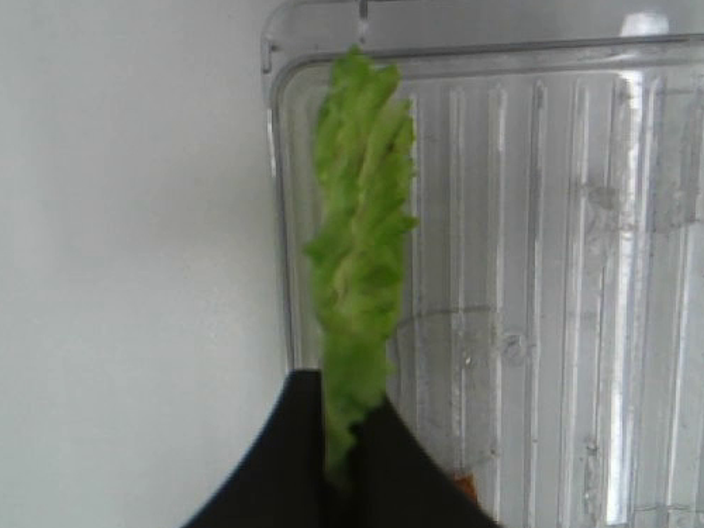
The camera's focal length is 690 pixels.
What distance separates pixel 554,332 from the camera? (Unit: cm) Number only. 21.2
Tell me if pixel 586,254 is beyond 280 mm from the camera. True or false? false
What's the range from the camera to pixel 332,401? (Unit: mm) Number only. 103
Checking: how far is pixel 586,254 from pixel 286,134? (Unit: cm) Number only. 9.4
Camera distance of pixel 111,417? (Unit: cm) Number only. 20.5
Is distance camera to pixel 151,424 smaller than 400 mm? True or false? true
